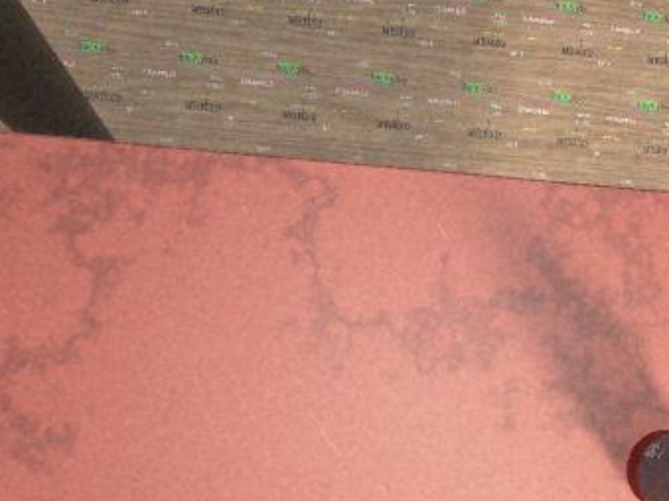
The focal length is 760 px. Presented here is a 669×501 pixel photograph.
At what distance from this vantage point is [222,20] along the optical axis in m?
1.309

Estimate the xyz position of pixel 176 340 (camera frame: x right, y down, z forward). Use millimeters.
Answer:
(-92, 53, 439)

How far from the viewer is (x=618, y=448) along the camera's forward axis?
1.504 feet

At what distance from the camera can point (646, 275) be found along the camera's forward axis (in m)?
0.474

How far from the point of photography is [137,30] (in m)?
1.292

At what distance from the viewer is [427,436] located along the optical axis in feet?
1.467

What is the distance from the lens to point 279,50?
1313 millimetres

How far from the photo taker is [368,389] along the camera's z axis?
1.466ft

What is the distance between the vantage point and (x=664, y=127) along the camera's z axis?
1.370 m

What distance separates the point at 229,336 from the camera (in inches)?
17.42
